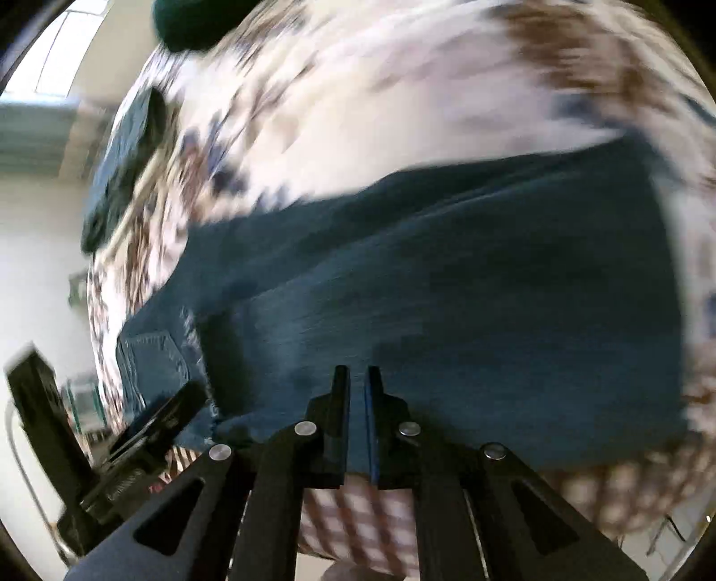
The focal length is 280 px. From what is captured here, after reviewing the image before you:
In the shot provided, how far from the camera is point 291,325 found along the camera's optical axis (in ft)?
0.581

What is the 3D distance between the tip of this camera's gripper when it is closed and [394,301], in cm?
4.3

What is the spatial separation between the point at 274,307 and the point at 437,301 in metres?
0.109

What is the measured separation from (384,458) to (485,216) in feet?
0.371

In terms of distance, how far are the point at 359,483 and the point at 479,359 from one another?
0.444ft

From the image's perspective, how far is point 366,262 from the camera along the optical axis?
150 mm

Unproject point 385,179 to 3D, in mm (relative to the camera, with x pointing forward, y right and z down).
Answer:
(155, 17, -73)

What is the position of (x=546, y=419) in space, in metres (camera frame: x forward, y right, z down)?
(0.107, 0.097, 0.060)

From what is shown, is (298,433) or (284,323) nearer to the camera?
(298,433)

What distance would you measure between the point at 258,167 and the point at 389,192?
13.5cm

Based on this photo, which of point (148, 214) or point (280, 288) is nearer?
point (280, 288)

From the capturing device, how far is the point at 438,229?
131mm

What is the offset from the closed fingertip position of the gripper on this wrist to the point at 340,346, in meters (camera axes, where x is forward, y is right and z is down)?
(0.030, -0.011, -0.010)

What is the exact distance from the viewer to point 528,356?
112 millimetres

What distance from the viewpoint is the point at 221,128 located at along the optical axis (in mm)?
244

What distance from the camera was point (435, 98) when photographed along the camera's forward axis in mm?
144

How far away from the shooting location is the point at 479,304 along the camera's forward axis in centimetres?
12.3

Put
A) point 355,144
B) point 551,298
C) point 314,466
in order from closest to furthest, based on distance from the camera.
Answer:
point 314,466 → point 551,298 → point 355,144

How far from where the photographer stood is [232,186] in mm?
229

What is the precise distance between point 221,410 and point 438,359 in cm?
20.5

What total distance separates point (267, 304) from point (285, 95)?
7.73 inches

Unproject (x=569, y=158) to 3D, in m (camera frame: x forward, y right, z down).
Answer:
(0.102, 0.116, -0.078)

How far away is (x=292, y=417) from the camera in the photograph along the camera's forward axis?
0.609ft

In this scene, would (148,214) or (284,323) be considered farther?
(148,214)

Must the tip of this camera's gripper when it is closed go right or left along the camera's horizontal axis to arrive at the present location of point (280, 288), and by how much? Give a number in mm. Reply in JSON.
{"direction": "left", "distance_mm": 52}

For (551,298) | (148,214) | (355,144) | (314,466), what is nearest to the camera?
(314,466)

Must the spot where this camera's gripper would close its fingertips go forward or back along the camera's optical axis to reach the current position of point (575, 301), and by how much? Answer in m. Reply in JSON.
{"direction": "back", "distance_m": 0.028}
